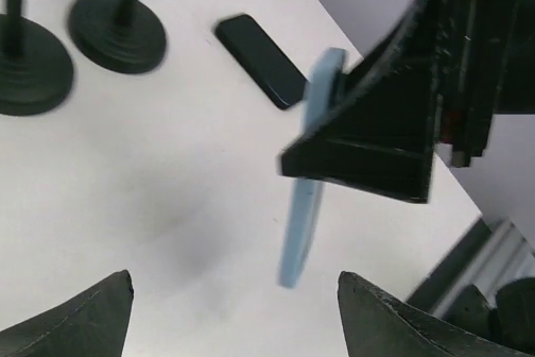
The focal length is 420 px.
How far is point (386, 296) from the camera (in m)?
0.116
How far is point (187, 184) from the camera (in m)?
0.434
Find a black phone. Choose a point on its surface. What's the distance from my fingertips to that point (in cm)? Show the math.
Where the fingertips would meet: at (235, 281), depth: about 14.9 cm
Black phone: at (240, 34), depth: about 56.0 cm
Ahead = object depth - fingertip depth = 56.0 - 14.9 = 41.1 cm
Right of the fingertips: about 0.3 cm
Down from the fingertips: about -28.5 cm
Straight-line distance = sqrt(ahead^2 + right^2 + down^2) = sqrt(41.1^2 + 0.3^2 + (-28.5)^2) = 50.0 cm
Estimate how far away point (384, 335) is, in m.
0.104
